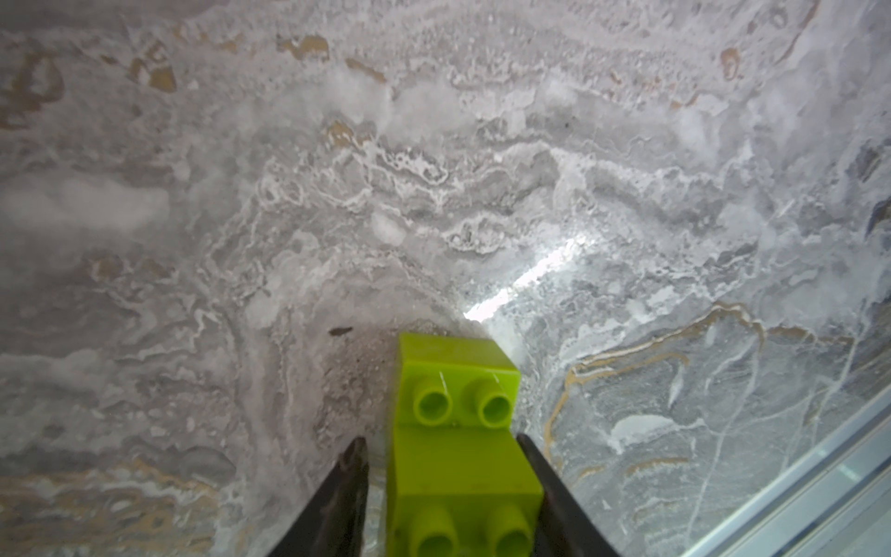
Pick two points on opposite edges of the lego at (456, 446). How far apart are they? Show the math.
True size: about 3.1 cm
Edge pixels: (391, 445), (520, 448)
Size in pixels = sqrt((520 - 391)^2 + (448 - 445)^2) = 129 px
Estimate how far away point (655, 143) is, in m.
0.100
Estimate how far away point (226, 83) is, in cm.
7.5
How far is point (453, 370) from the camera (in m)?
0.079
